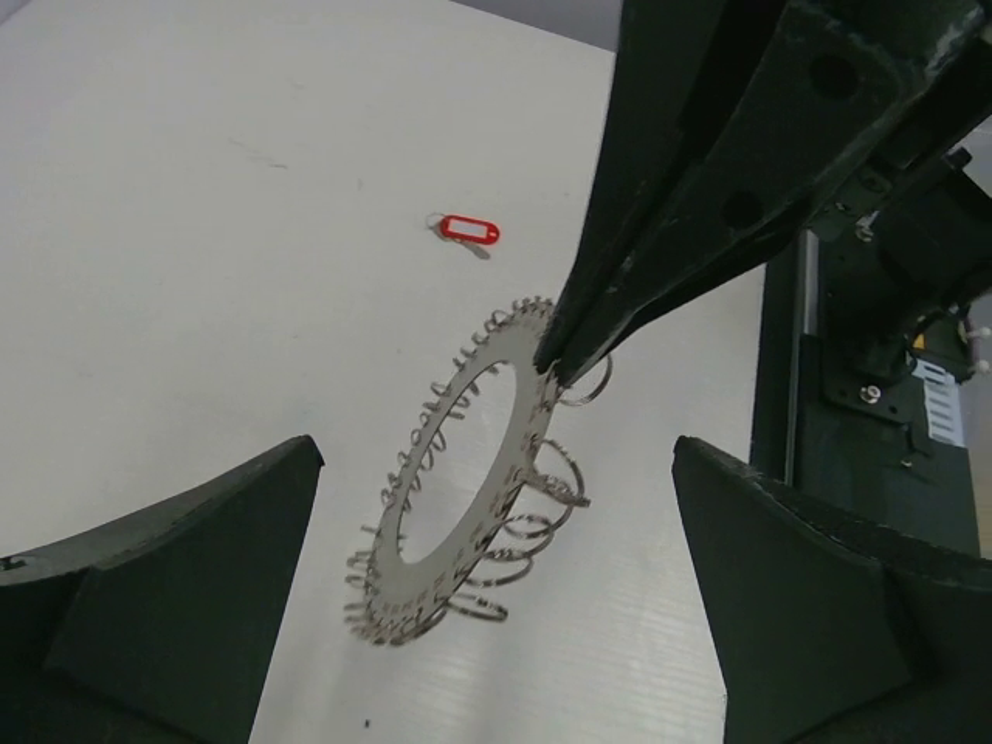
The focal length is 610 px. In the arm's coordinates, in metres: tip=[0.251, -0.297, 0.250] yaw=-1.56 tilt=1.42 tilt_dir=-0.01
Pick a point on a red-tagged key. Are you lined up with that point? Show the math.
Red-tagged key: pixel (456, 228)
Where the gripper would land if it went straight down: (471, 513)
Error right in the picture: about 0.000 m
Error up in the picture: about 0.293 m
Picture right, in the arm's axes = (cos(yaw), sin(yaw)) = (cos(-1.56), sin(-1.56)) = (0.011, -1.000)
Picture up, in the arm's axes = (-sin(yaw), cos(yaw)) = (1.000, 0.011)
Move = error right * picture right + error up * picture up = 0.000 * (0.011, -1.000) + 0.293 * (1.000, 0.011) = (0.293, 0.003) m
New position = tip + move = (0.251, -0.297) + (0.293, 0.003) = (0.544, -0.294) m
Distance to move = sqrt(0.293^2 + 0.003^2) = 0.293 m
Lined up (within 0.02 m)? 0.293 >= 0.02, so no
